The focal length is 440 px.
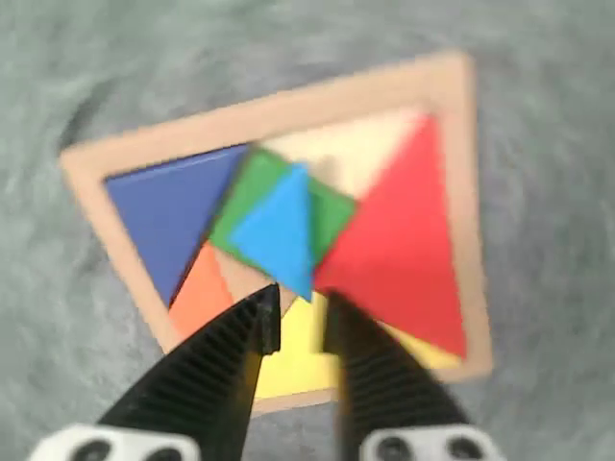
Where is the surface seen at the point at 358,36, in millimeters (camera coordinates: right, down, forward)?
(16, -53, 123)

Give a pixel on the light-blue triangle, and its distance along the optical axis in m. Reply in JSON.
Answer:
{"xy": [280, 231], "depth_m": 0.131}

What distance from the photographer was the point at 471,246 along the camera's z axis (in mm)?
143

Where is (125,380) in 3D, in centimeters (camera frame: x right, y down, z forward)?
(-7.5, 6.6, 18.5)

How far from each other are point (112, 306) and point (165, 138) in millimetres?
75

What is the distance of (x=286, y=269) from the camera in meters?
0.14

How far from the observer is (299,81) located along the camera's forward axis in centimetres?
12.8

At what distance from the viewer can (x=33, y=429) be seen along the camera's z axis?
200 millimetres

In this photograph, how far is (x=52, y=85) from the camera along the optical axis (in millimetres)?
130

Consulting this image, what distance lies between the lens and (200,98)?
0.431 feet

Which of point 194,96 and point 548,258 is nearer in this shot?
point 194,96

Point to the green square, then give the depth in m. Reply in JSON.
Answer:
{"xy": [332, 216], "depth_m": 0.137}

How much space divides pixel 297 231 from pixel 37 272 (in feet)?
0.33

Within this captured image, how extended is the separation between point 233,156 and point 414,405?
0.08 metres

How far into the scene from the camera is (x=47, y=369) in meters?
0.18

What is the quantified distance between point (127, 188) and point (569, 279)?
0.508 feet

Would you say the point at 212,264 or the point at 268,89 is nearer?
the point at 268,89

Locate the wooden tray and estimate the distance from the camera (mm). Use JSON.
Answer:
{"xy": [461, 144], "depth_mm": 127}

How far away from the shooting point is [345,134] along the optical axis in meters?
0.13
